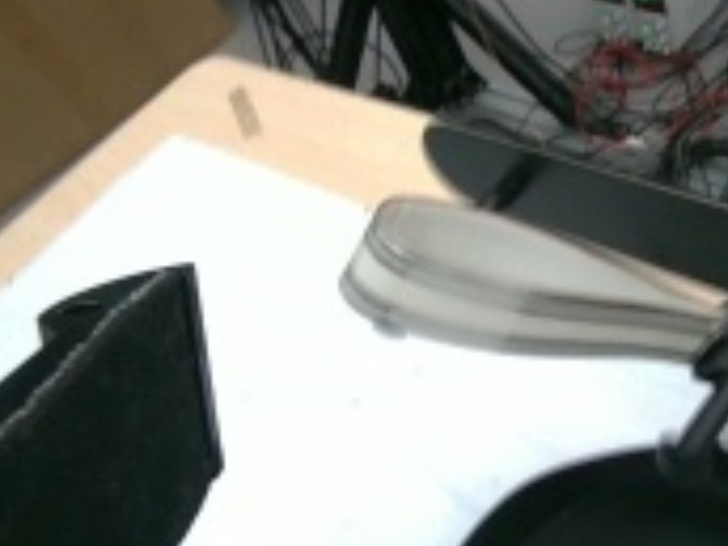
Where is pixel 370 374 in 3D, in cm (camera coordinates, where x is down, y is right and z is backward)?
(4.5, 0.5, -41.9)

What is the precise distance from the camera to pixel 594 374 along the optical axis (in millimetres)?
368

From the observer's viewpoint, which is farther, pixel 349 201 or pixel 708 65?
pixel 708 65

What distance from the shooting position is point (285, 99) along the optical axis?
63.0cm

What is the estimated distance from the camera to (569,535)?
1.067 ft

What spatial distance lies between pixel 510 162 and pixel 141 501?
11.6 centimetres

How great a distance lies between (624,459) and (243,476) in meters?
0.178

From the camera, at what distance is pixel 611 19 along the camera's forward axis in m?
1.439

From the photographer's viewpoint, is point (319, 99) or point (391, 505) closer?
point (391, 505)

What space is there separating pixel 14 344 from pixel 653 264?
450mm

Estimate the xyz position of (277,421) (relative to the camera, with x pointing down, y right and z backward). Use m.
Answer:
(0.066, -0.036, -0.427)

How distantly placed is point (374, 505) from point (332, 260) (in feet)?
0.486

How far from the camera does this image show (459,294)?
167 mm

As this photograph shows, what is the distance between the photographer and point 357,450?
15.58 inches

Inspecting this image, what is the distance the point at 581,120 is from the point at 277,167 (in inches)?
35.24

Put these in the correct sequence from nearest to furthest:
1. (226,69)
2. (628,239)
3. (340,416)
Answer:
(628,239) → (340,416) → (226,69)

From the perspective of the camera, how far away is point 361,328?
0.443m

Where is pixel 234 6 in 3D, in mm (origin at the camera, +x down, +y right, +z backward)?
(-585, -271, -2102)

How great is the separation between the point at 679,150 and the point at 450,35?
1.398 ft

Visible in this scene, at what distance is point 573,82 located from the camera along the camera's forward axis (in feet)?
4.746

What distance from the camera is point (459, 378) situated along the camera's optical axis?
39.7cm

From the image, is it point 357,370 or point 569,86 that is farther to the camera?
point 569,86

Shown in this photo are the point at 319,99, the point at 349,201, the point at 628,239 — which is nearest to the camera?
the point at 628,239
